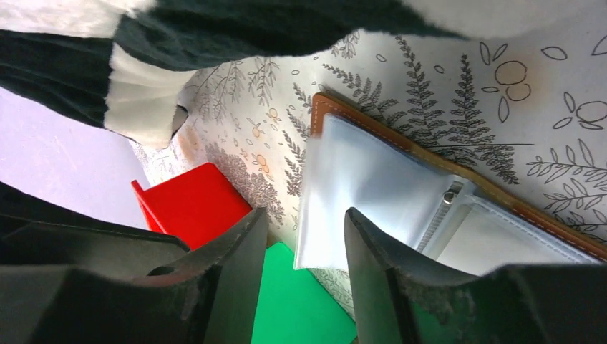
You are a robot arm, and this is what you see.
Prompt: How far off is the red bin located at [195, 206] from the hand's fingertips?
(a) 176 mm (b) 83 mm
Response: a

